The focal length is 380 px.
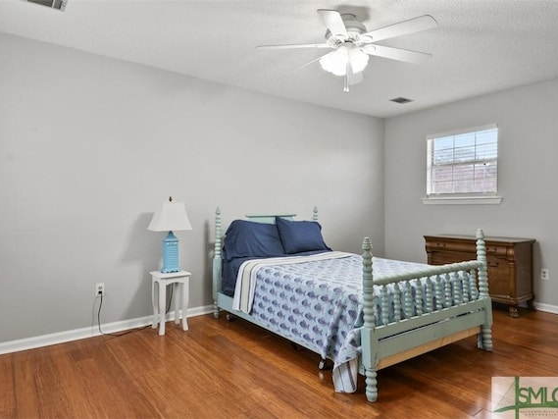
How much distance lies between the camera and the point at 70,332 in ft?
10.3

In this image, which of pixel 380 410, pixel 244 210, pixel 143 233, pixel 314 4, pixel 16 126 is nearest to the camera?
pixel 380 410

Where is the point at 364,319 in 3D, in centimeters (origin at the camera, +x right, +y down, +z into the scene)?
(50, 65, 222)

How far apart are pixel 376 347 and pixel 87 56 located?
129 inches

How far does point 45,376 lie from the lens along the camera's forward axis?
2.47 m

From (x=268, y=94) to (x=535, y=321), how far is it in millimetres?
3628

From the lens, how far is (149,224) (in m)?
3.55

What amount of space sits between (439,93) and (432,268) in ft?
8.49

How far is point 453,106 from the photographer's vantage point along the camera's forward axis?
4.76 meters

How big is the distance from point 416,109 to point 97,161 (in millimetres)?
4008

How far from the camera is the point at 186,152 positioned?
3.80 metres

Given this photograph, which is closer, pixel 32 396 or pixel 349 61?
pixel 32 396

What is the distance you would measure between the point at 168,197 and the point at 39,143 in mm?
1146

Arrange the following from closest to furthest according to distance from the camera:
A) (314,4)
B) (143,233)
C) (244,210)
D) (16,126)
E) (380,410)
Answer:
1. (380,410)
2. (314,4)
3. (16,126)
4. (143,233)
5. (244,210)

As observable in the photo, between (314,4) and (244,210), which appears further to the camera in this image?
(244,210)

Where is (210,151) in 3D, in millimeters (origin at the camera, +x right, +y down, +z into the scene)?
(-725, -611, 3964)

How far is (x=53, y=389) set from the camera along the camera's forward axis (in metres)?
2.30

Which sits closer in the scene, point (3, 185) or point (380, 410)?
point (380, 410)

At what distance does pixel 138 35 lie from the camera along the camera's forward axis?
2.94 metres

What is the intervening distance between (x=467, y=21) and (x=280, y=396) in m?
2.82

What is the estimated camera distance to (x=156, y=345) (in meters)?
3.01

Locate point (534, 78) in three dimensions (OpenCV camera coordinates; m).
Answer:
(2.63, -1.35, 3.86)

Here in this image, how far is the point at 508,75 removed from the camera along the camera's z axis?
3.77m
